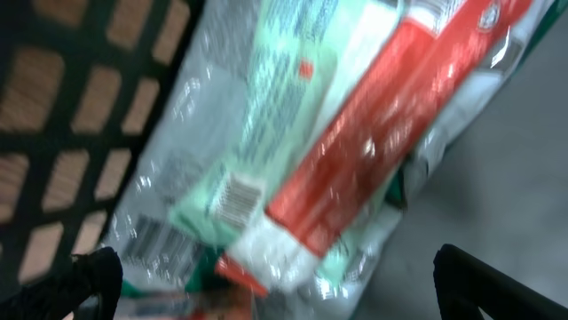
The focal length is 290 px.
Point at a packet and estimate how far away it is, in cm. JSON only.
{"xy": [448, 32], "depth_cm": 9.3}
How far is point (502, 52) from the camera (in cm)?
10.3
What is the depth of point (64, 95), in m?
0.098
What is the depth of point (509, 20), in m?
0.096
